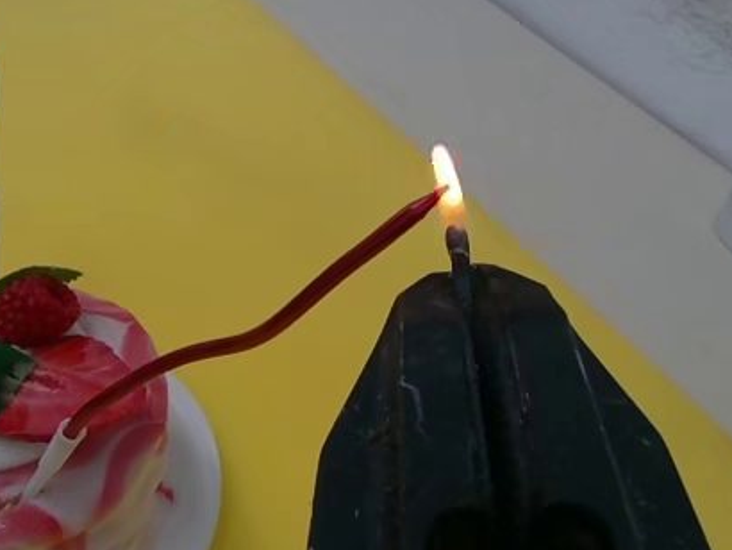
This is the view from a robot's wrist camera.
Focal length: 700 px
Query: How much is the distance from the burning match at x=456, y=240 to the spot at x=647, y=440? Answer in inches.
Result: 1.7
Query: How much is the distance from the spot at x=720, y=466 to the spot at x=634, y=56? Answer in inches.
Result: 16.2
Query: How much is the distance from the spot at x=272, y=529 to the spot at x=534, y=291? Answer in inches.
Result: 7.3
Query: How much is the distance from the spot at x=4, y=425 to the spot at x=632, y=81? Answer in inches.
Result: 23.4
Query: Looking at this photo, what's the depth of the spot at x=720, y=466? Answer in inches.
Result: 12.3
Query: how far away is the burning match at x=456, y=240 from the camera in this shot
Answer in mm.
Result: 100
